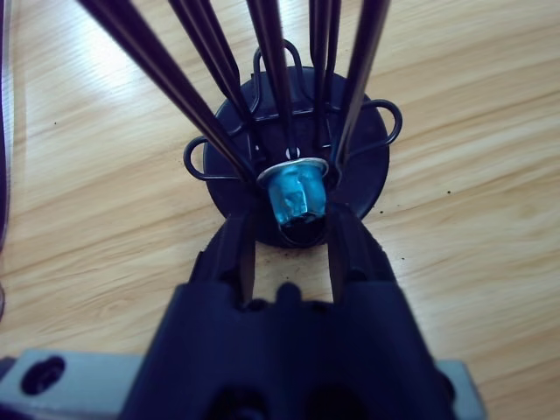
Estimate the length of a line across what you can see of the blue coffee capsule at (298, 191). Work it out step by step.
True size ≈ 3.0 cm
Edges: (289, 161), (309, 222)
Apparent size = sqrt((309 - 289)^2 + (222 - 161)^2) = 64 px
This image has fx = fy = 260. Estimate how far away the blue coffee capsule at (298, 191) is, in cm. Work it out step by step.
Depth = focal length * true size / apparent size = 260 * 3.0 / 64 = 12.2 cm
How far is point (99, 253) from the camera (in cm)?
16.7
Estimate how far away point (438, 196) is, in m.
0.151
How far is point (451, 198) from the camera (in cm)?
15.1
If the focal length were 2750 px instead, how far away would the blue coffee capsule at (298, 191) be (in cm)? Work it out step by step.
Depth = focal length * true size / apparent size = 2750 * 3.0 / 64 = 128.9 cm
